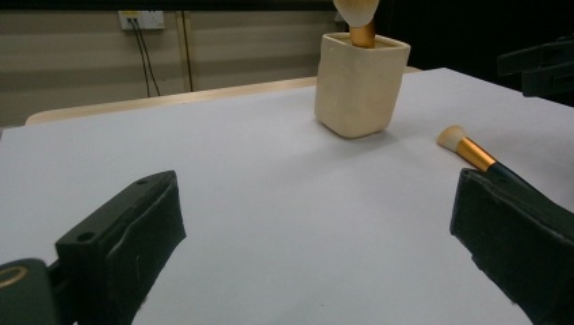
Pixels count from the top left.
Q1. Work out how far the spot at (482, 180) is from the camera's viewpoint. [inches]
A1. around 3.2 inches

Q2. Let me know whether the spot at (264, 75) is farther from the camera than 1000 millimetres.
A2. yes

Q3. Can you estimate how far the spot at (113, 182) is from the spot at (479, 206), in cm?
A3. around 27.8 centimetres

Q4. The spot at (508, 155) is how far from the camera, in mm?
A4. around 356 millimetres

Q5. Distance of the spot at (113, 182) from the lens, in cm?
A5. around 26.3 centimetres

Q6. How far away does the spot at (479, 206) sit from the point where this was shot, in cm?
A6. around 8.1 centimetres

